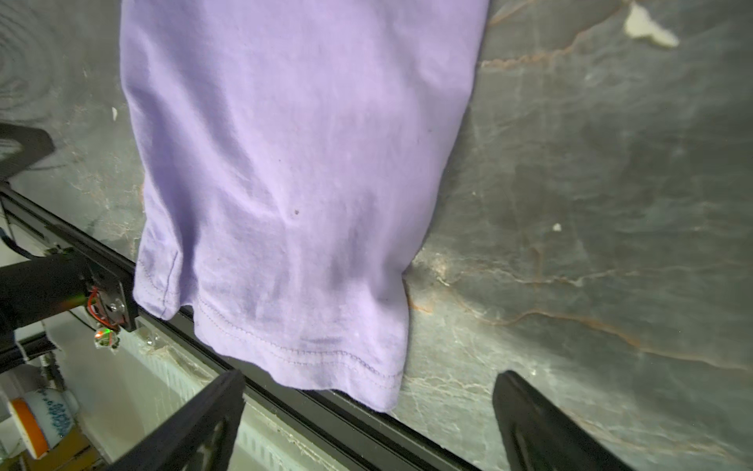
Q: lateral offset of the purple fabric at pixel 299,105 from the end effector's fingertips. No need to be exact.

Left by 3 cm

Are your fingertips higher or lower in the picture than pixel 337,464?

Higher

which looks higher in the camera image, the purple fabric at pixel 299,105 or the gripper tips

The purple fabric at pixel 299,105

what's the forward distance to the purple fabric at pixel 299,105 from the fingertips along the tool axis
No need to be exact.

Around 7 cm

